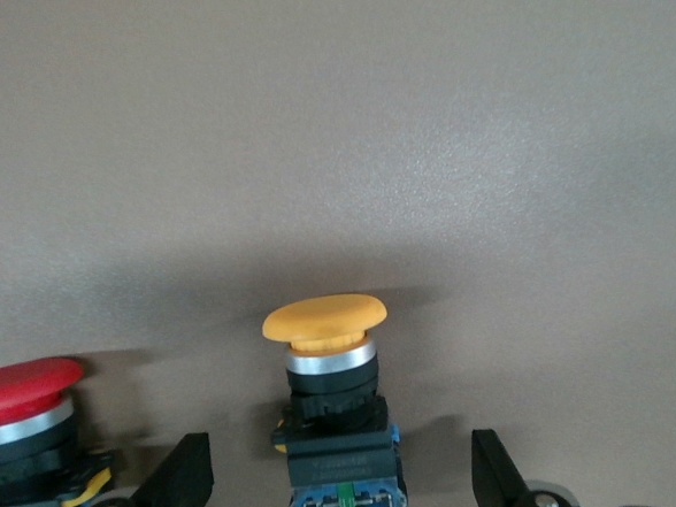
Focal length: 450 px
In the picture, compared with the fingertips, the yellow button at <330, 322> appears higher.
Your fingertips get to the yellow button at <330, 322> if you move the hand 1 millimeter to the left, 49 millimeters up and 24 millimeters back.
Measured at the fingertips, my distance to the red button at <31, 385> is 102 millimeters.
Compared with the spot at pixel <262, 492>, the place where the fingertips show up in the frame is higher.
